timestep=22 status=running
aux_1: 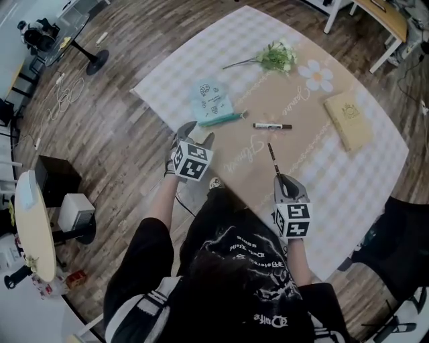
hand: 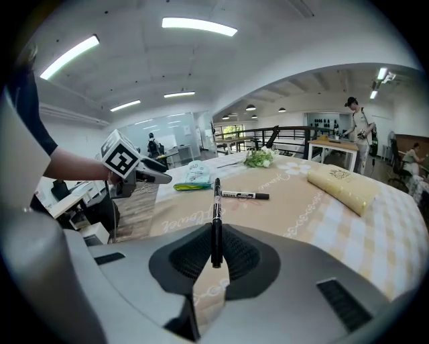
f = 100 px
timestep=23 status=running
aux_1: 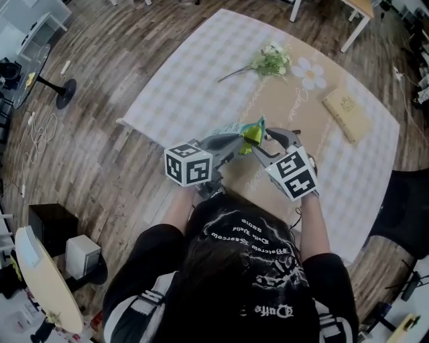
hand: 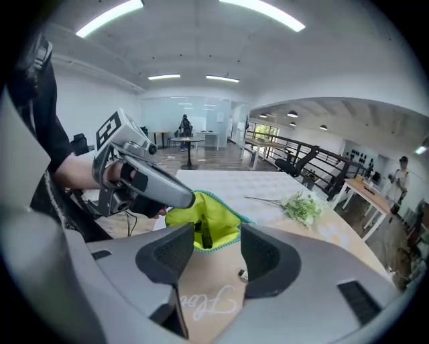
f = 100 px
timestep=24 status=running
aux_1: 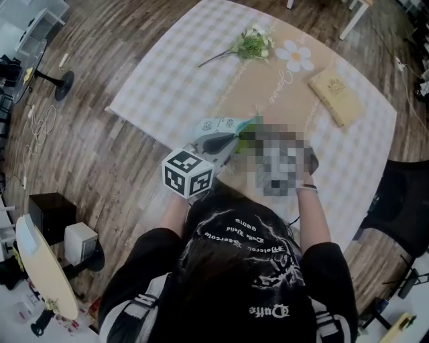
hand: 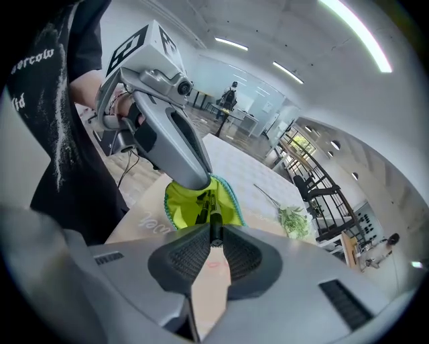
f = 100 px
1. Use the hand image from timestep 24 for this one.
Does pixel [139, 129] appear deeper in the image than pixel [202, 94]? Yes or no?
No
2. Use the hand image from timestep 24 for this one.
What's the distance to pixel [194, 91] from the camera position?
Its depth is about 12.2ft.
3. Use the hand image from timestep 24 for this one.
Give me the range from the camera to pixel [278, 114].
The camera is 13.4ft from pixel [278, 114].
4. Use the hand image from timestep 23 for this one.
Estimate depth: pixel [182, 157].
10.8ft from the camera.
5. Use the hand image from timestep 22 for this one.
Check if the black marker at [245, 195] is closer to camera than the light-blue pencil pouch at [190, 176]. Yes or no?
Yes
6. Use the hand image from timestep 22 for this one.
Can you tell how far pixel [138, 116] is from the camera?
11.5ft from the camera.
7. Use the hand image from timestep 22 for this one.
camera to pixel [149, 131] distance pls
12.9ft.
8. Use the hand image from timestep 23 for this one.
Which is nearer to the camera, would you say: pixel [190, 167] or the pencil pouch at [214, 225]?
The pencil pouch at [214, 225], I think.
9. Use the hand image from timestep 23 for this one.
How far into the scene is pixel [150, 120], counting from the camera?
Maybe 12.5ft.
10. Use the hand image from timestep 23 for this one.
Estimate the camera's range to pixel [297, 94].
Close to 6.5ft.
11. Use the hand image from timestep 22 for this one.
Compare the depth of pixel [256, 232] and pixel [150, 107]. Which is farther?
Pixel [150, 107] sits farther back.
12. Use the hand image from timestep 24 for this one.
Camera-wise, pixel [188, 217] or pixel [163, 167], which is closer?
It looks like pixel [163, 167] is nearer.
